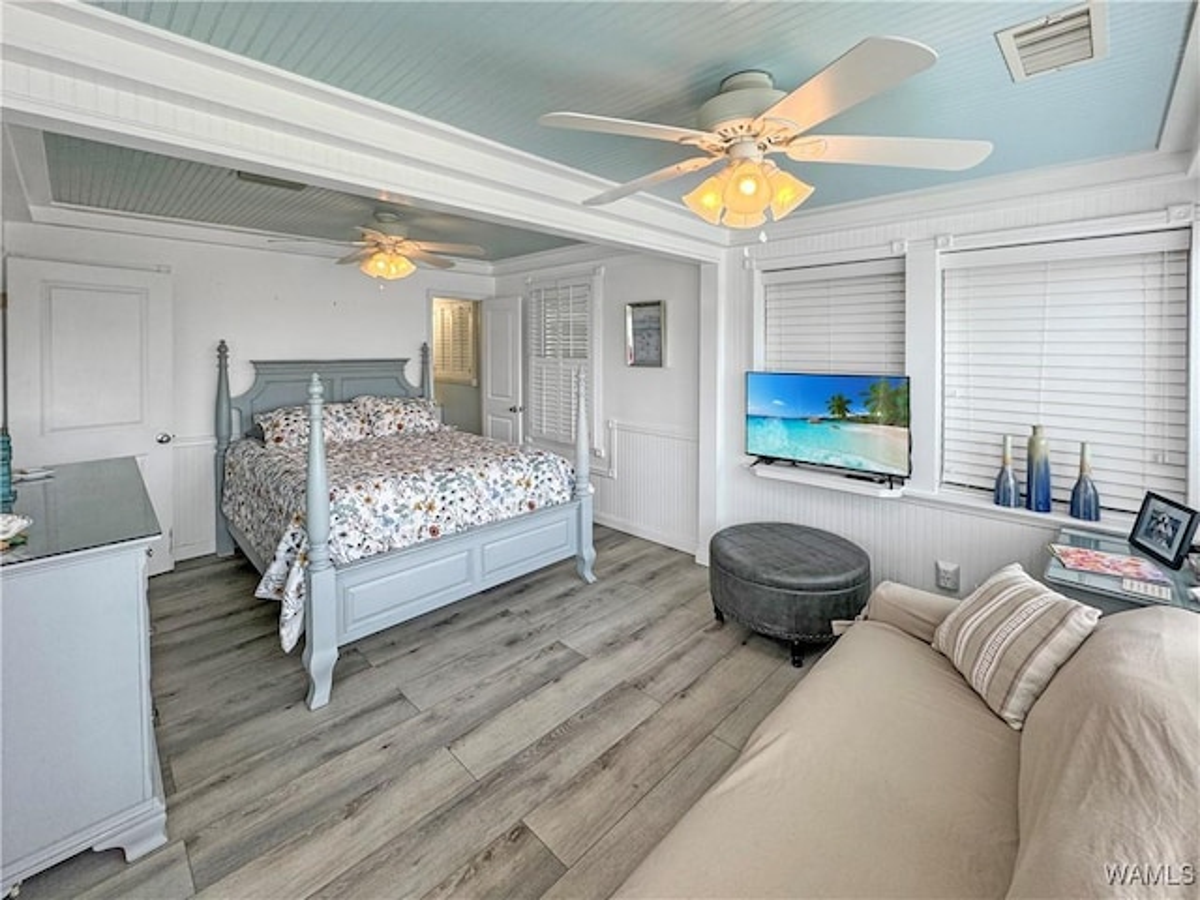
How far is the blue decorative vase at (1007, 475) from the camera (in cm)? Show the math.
Opposite edges: (1006, 434), (1006, 507)
True span ≈ 35.9 cm
Span in pixels = 507 - 434 = 73 px
Focal length ≈ 580 px
Depth = focal length * true span / span in pixels = 580 * 35.9 / 73 = 285.2 cm
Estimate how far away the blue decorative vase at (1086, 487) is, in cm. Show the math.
Opposite edges: (1084, 442), (1084, 521)
True span ≈ 35.6 cm
Span in pixels = 521 - 442 = 79 px
Depth = focal length * true span / span in pixels = 580 * 35.6 / 79 = 261.4 cm
